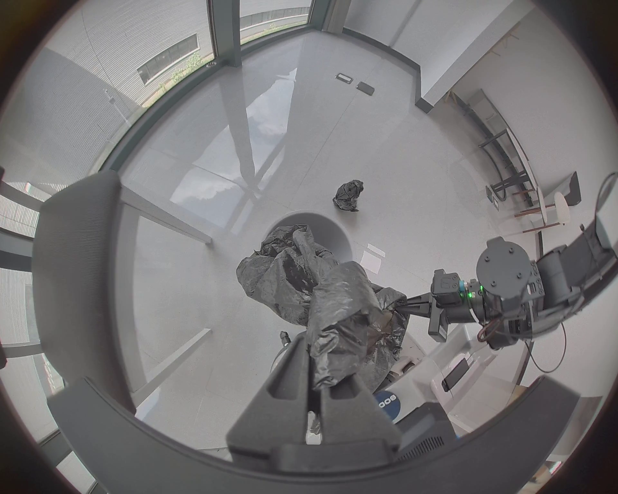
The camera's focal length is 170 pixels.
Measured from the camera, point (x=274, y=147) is 66 centimeters away.
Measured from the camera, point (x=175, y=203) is 54 centimeters away.
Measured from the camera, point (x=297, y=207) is 64 centimeters away.
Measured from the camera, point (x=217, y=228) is 57 centimeters away.
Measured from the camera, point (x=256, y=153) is 64 centimeters away.
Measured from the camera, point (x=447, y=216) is 81 centimeters away.
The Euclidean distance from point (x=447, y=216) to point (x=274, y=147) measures 102 centimeters.
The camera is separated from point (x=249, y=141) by 64 centimeters.
